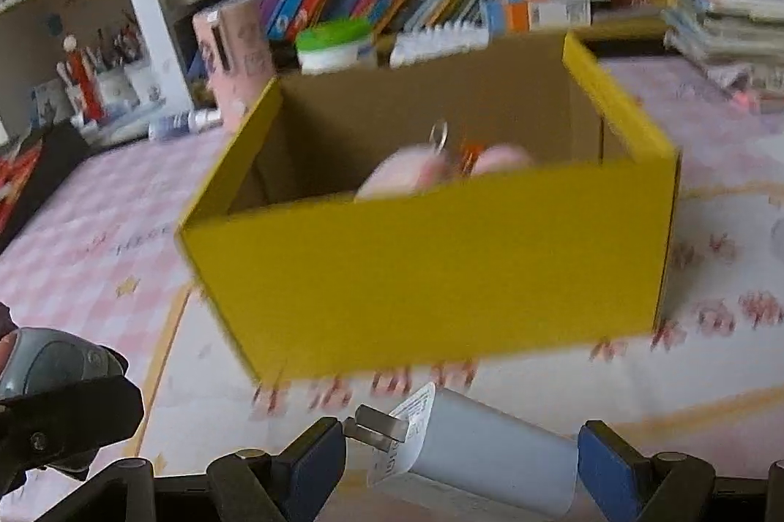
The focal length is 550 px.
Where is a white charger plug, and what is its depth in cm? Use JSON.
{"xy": [447, 452], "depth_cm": 12.3}
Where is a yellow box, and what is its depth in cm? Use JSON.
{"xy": [317, 281], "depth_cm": 26.2}
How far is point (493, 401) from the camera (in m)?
0.291
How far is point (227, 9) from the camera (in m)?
0.527
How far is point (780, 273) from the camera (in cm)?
33.3
